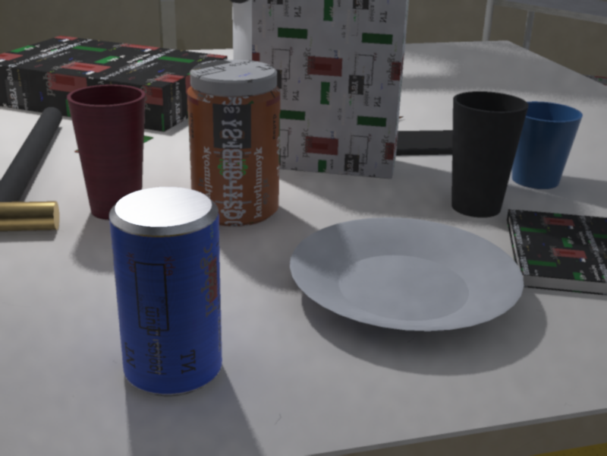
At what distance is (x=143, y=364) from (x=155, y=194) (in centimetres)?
10.7

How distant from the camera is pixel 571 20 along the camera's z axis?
367.2 centimetres

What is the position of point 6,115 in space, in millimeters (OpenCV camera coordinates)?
(-389, -147, 1008)

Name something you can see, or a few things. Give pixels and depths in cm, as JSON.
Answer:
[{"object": "box", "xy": [99, 64], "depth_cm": 103.1}]

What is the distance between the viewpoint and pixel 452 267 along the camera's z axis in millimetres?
655

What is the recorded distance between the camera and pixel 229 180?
699 mm

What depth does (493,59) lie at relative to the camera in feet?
4.458

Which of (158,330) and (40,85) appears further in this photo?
(40,85)

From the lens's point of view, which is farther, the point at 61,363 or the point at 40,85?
the point at 40,85

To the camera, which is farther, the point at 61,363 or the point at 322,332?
the point at 322,332

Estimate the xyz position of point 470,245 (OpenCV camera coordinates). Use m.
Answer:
(0.145, 0.015, 0.667)

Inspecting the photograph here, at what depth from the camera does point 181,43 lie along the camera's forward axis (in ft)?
12.304

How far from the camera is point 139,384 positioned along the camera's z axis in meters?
0.495

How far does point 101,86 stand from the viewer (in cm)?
72.9

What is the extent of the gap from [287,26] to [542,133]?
28.5 centimetres

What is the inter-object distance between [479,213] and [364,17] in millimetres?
228

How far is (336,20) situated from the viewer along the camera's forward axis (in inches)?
30.71

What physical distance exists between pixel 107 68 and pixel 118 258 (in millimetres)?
611
